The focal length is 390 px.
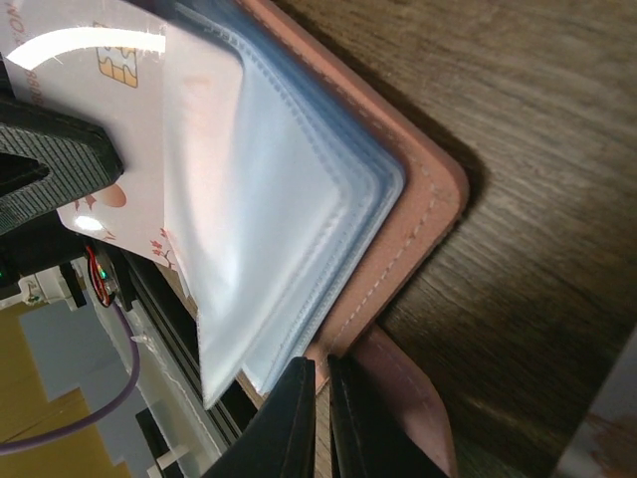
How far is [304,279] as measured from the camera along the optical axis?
2.99 inches

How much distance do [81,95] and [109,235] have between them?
53 mm

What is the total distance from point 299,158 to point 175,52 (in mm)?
36

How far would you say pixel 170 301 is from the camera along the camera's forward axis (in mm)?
249

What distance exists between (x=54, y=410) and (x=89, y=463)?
23.13 inches

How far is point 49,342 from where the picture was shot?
11.196ft

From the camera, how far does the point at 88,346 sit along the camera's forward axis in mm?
3461

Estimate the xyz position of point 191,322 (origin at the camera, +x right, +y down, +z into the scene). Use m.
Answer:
(-0.076, 0.051, 0.235)

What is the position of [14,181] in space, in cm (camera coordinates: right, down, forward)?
(-8.2, -1.6, 10.4)

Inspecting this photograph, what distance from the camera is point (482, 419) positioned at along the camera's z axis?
0.067 metres

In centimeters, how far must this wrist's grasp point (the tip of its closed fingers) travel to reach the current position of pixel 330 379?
1.8

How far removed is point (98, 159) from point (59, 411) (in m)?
3.901

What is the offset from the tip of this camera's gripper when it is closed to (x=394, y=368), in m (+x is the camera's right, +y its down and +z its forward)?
(0.014, -0.009, -0.020)

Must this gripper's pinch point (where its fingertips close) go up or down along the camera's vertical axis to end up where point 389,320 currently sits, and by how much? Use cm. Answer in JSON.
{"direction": "up", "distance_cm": 1.8}

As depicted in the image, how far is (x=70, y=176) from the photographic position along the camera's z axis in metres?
0.099

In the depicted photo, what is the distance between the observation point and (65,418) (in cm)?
307.9

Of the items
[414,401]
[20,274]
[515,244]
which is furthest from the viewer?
[20,274]

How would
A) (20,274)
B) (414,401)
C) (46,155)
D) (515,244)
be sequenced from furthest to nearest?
(20,274)
(46,155)
(414,401)
(515,244)

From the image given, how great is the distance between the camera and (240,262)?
0.094 metres

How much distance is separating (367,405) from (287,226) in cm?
3.5

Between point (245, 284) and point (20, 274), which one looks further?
point (20, 274)

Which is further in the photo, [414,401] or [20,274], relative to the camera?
[20,274]

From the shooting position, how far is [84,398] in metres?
3.216

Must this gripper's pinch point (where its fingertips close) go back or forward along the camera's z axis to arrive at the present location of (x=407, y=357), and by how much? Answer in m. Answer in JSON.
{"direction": "back", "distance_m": 0.019}

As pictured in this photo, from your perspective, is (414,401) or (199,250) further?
(199,250)

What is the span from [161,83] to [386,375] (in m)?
0.077

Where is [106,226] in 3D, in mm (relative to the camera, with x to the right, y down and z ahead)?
(-69, -4, 126)
